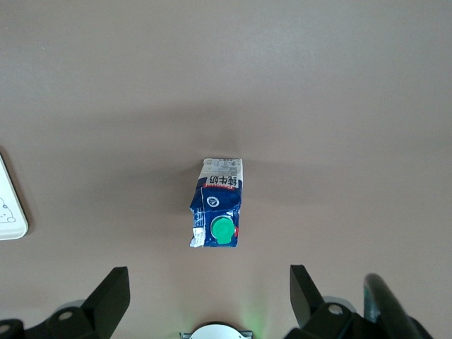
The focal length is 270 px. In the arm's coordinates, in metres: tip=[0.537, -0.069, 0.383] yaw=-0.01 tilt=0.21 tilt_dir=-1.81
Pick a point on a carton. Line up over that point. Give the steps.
Carton: at (219, 205)
Spot straight below the gripper: (229, 137)
Error right in the picture ≈ -0.007 m
Error up in the picture ≈ -0.056 m
Picture right, in the arm's axes = (cos(yaw), sin(yaw)) = (cos(-0.01), sin(-0.01)) = (1.000, -0.010)
Picture up, in the arm's axes = (-sin(yaw), cos(yaw)) = (0.010, 1.000)
Move = error right × picture right + error up × picture up = -0.007 × (1.000, -0.010) + (-0.056) × (0.010, 1.000) = (-0.008, -0.056) m
Goal = tip + move = (0.537, -0.069) + (-0.008, -0.056) = (0.529, -0.125) m
Distance to move = √((-0.008)² + (-0.056)²) = 0.057 m
Lined up before the move (within 0.02 m)? 0.057 ≥ 0.02, so no
